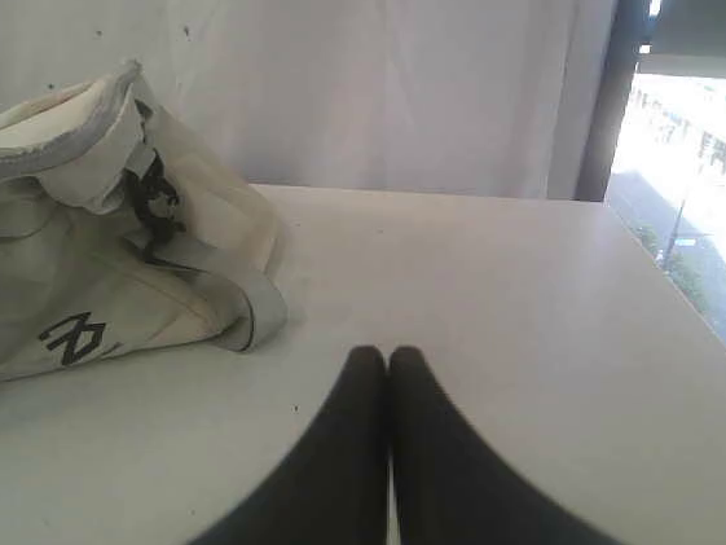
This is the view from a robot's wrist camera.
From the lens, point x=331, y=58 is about 70.3 cm away.
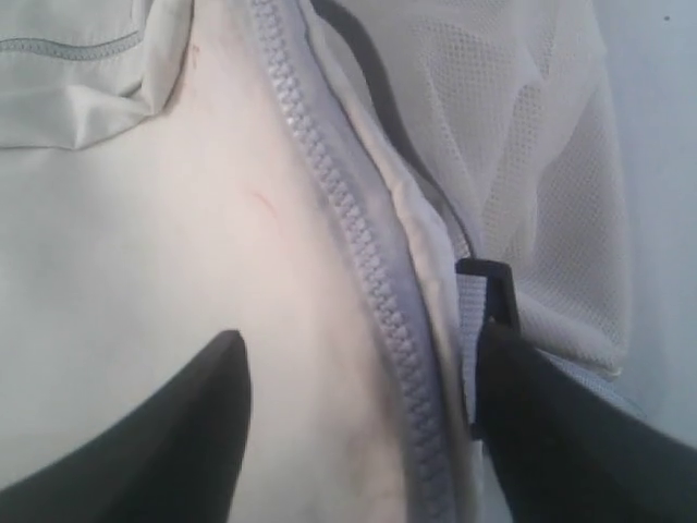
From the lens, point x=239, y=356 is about 11.1 cm away.
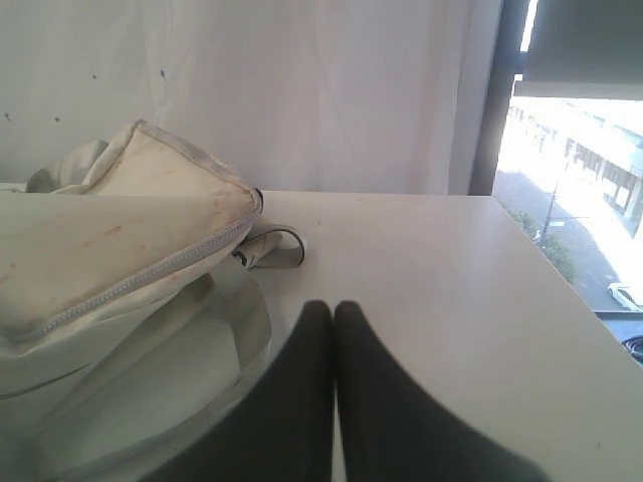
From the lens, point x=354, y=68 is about 70.5 cm away.
